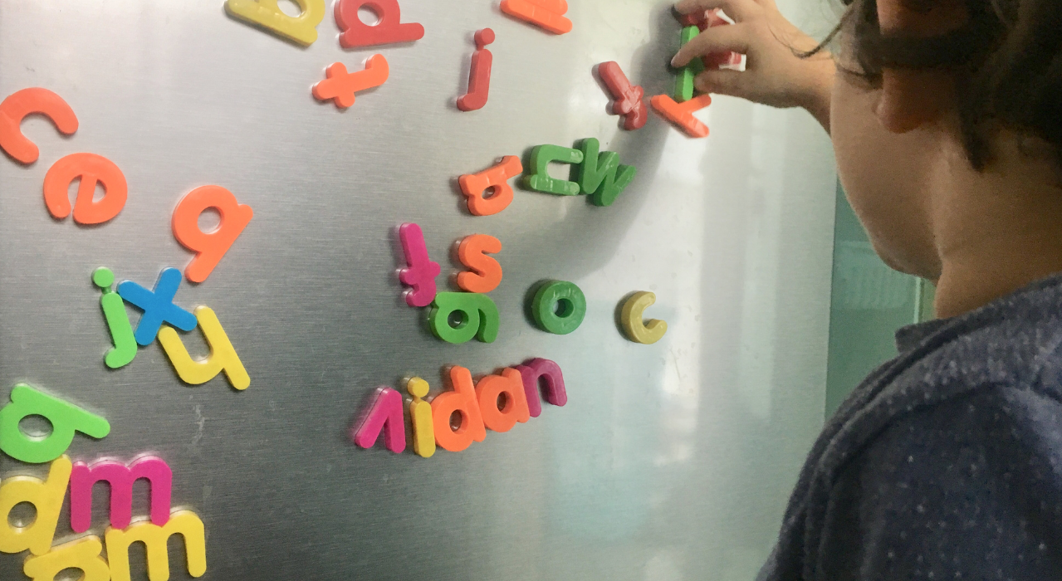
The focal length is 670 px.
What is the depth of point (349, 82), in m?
0.42
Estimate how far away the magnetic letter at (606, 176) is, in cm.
52.8
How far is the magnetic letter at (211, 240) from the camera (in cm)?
39.4
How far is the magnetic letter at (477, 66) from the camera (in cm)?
46.5
